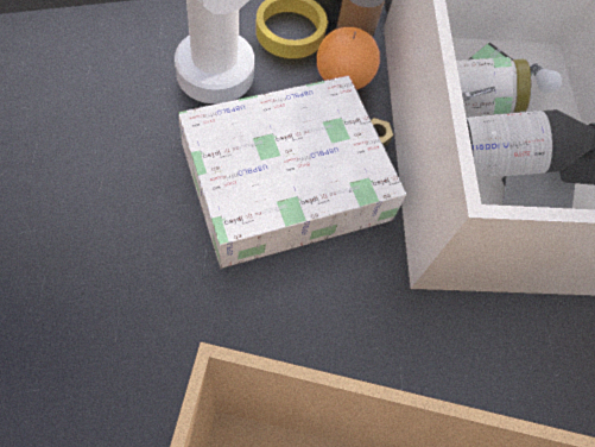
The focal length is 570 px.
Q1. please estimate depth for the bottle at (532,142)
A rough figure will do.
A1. 0.58 meters

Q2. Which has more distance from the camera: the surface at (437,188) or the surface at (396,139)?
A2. The surface at (396,139)

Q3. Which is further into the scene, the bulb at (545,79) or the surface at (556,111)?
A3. The bulb at (545,79)

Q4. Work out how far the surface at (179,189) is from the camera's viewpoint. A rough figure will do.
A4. 0.65 meters

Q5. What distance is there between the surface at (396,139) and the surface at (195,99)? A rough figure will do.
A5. 0.25 meters

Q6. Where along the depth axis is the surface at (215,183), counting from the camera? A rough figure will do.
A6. 0.59 meters

